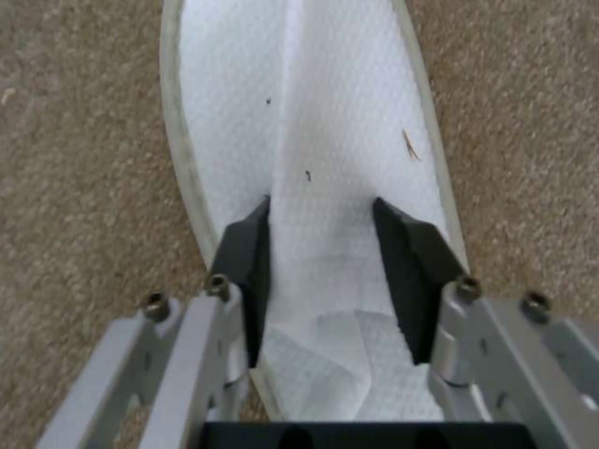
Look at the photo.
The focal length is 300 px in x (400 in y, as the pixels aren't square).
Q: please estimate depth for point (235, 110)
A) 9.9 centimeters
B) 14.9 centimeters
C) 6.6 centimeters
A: B)
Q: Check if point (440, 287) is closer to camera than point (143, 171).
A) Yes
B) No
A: A)
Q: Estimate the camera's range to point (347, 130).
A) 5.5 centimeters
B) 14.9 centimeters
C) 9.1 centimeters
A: B)
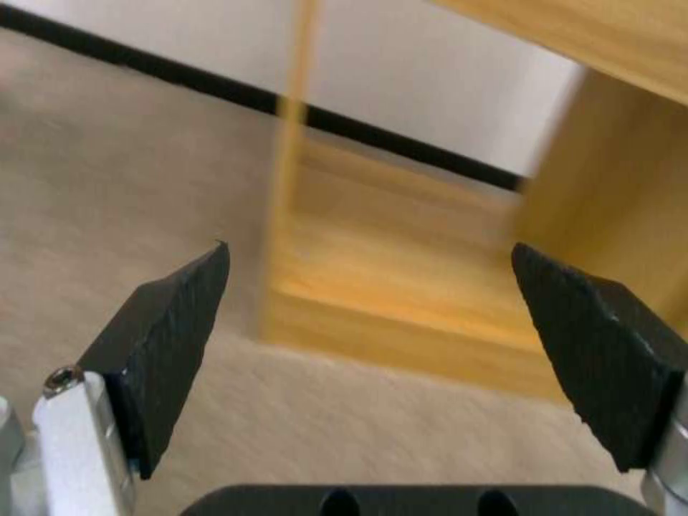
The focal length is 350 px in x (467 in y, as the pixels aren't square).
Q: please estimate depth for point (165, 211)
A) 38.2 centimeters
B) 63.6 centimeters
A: B)
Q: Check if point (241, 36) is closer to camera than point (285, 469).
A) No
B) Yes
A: A)
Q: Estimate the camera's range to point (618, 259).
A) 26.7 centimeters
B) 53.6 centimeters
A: B)
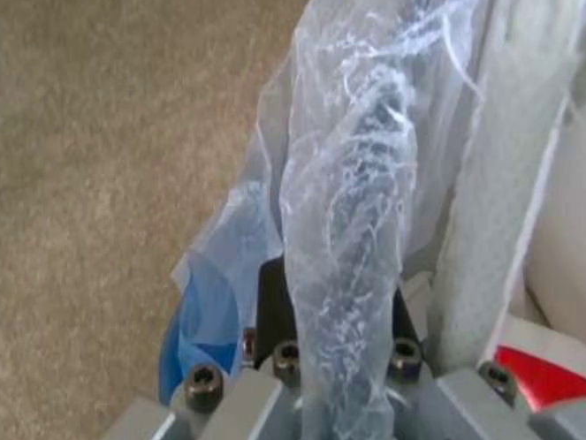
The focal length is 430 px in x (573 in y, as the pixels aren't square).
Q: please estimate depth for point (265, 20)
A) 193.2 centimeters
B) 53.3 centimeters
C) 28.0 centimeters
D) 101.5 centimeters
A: B)
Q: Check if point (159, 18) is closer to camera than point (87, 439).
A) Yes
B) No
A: B)
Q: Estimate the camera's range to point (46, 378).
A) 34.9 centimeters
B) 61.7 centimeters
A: A)
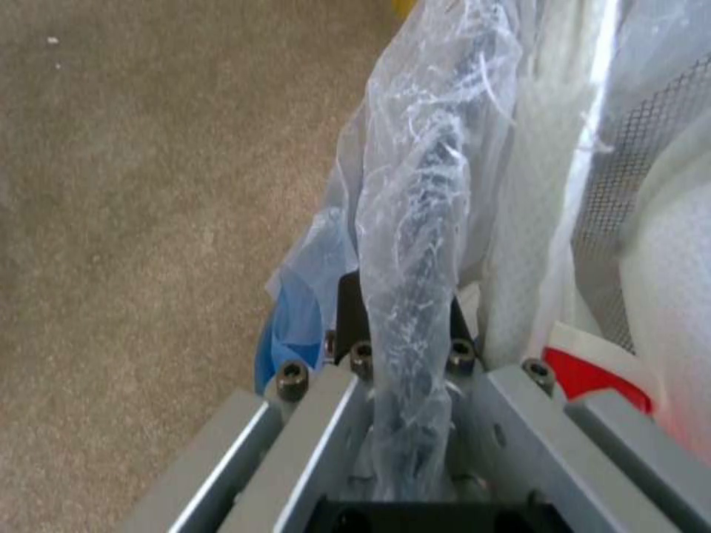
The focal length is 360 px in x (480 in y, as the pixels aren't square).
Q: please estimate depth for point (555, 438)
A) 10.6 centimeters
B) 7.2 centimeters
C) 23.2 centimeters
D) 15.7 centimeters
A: B)
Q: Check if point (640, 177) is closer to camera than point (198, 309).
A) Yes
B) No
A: A)
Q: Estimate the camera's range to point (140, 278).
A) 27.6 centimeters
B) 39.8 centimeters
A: B)
